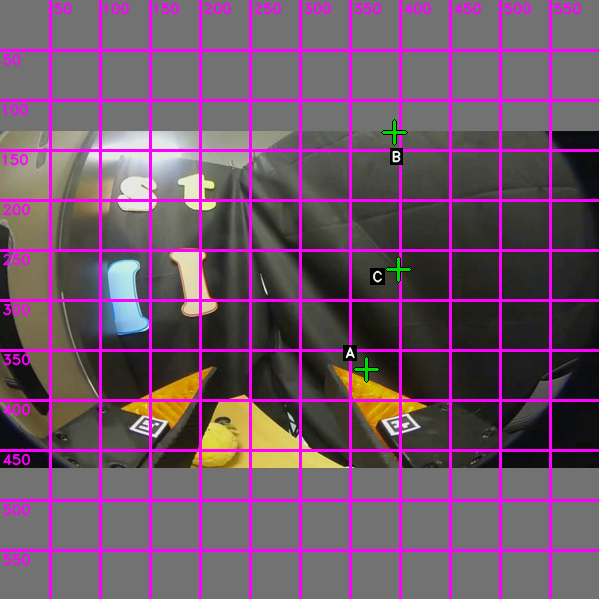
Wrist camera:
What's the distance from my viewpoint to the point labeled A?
It's 27.3 inches away.

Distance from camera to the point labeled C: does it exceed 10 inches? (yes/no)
yes

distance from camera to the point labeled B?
Close to 17.9 inches.

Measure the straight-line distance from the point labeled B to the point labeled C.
About 20.4 inches, straight-line.

